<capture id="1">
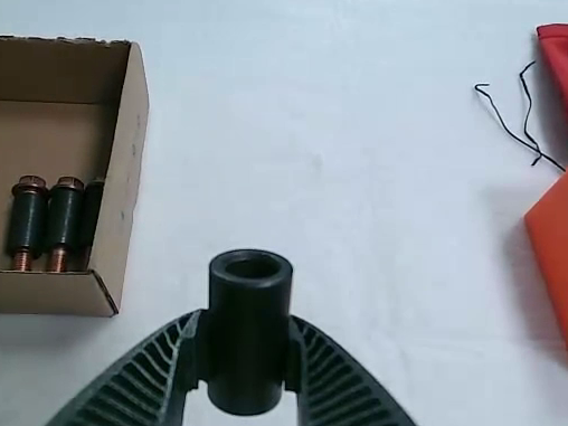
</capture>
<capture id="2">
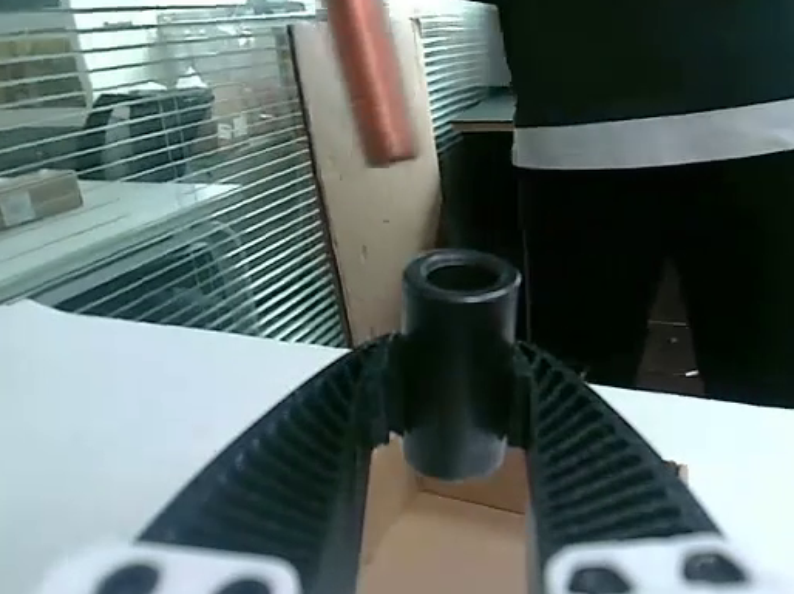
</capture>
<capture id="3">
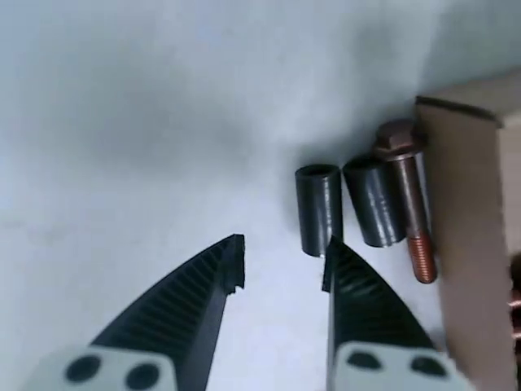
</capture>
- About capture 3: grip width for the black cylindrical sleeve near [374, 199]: 1.8 cm
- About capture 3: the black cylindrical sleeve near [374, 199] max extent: 3.8 cm
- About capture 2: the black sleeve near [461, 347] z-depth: 12.4 cm
